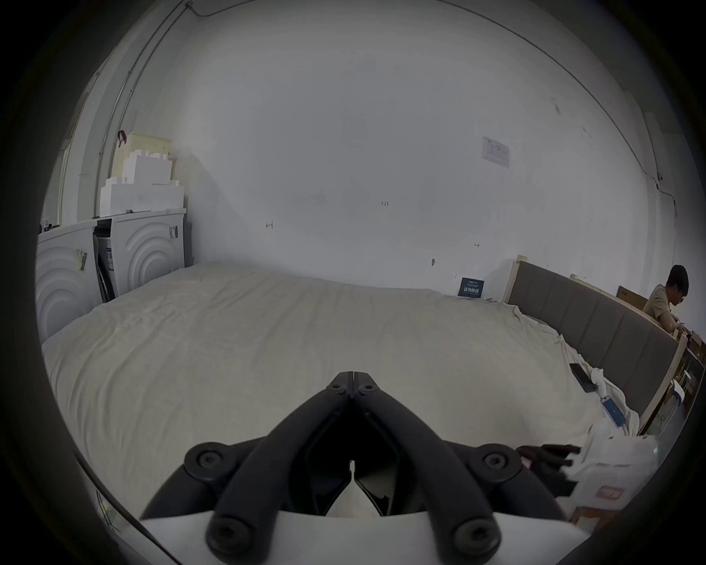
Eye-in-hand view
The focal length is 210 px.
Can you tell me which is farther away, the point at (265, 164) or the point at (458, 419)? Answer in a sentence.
For the point at (265, 164) versus the point at (458, 419), the deeper object is the point at (265, 164).
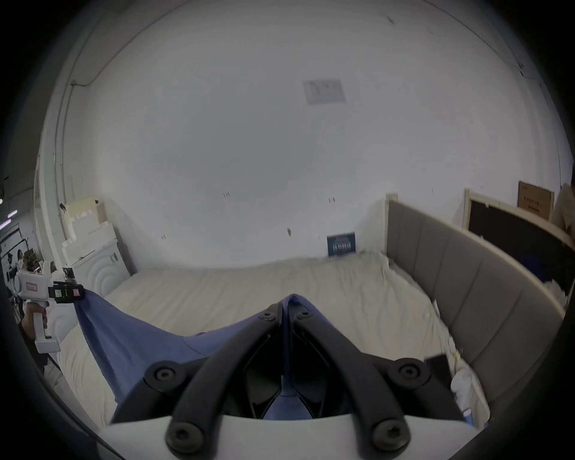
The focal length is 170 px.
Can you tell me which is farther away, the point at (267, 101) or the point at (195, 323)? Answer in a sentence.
For the point at (267, 101) versus the point at (195, 323), the deeper object is the point at (267, 101).
